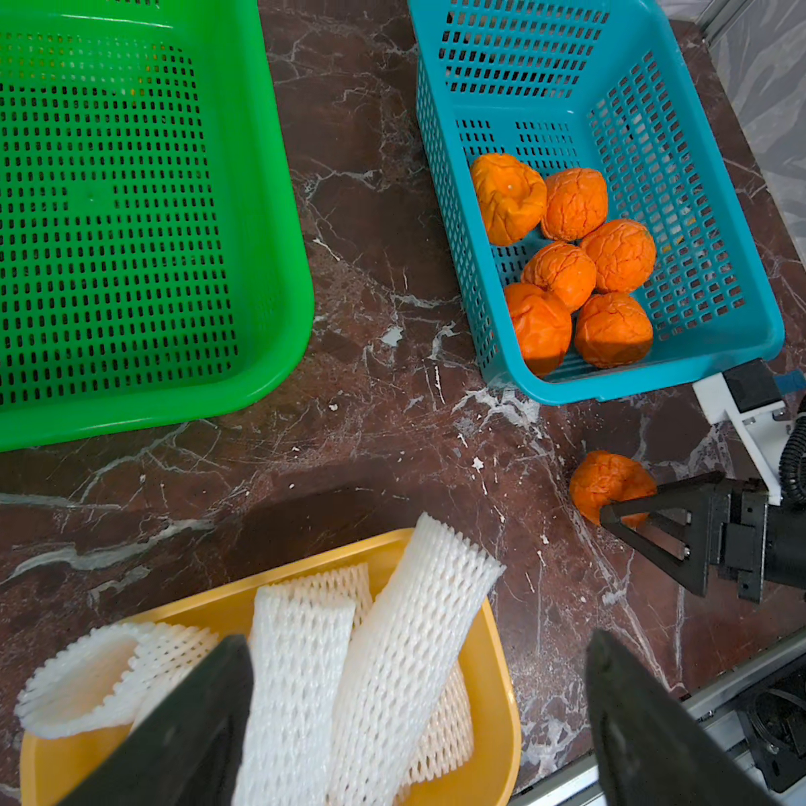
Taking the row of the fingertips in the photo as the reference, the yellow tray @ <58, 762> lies below it.
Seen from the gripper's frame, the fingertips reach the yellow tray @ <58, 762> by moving 17.6 cm left, 16.0 cm down and 6.0 cm forward.
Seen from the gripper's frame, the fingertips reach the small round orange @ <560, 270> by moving 12.1 cm right, 0.9 cm up and 32.2 cm forward.
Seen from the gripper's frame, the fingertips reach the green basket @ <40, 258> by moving 26.1 cm left, 2.9 cm up and 26.0 cm forward.
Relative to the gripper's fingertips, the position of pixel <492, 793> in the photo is lower.
